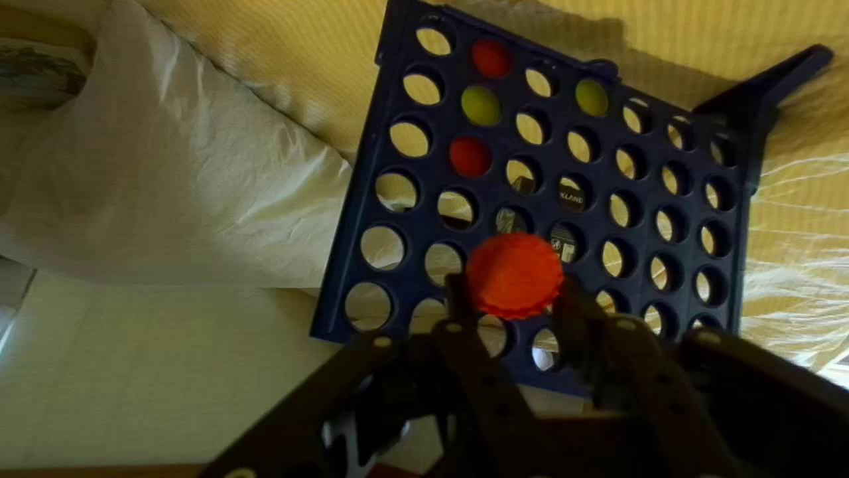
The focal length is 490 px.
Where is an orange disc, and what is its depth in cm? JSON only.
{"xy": [514, 273], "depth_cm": 15.9}
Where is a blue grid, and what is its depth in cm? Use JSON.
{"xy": [553, 159], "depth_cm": 26.5}
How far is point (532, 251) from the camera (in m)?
0.162
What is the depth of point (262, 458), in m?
0.083
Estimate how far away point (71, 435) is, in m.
1.193
